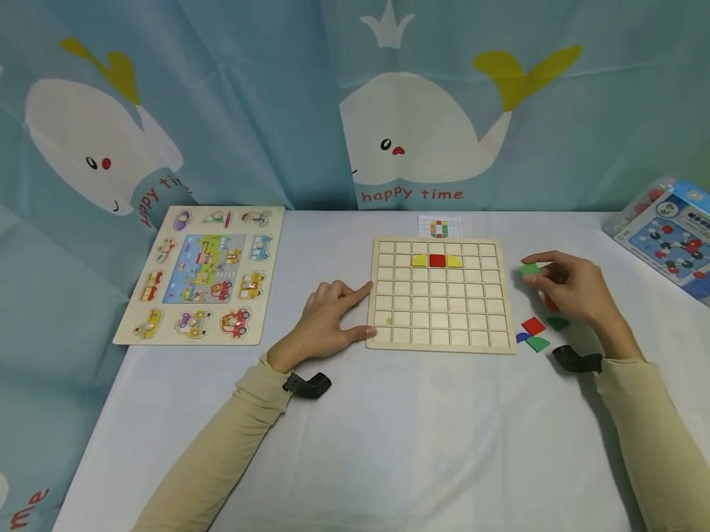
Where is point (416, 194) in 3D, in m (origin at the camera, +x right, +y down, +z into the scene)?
(0.110, -0.142, 0.625)

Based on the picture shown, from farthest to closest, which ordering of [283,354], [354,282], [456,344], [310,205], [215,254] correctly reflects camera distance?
1. [310,205]
2. [215,254]
3. [354,282]
4. [456,344]
5. [283,354]

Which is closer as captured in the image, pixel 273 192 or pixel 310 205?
pixel 273 192

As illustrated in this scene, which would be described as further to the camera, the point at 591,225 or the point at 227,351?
the point at 591,225

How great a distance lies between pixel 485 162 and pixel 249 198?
0.423m

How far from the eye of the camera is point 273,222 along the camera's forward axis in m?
0.670

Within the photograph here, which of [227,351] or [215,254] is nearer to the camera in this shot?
[227,351]

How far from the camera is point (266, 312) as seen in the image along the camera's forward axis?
0.572 metres

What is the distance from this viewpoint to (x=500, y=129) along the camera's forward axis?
47.0 cm

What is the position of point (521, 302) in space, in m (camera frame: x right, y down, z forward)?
(0.265, 0.065, 0.542)

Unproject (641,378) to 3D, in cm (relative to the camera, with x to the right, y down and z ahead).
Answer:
(33.4, 14.7, 39.2)

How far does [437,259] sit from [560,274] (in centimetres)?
19.0

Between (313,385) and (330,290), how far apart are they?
157mm

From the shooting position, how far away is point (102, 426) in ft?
1.605

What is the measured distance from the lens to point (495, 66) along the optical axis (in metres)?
0.386

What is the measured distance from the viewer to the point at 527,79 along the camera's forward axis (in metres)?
0.398

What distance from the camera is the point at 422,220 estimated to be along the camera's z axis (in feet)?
2.141

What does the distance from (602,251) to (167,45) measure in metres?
0.707

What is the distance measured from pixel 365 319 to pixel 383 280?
0.272 ft

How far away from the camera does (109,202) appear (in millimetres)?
560

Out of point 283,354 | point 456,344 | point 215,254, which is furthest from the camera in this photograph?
point 215,254

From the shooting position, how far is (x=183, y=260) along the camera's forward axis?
63.4cm

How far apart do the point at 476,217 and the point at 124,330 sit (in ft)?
2.056
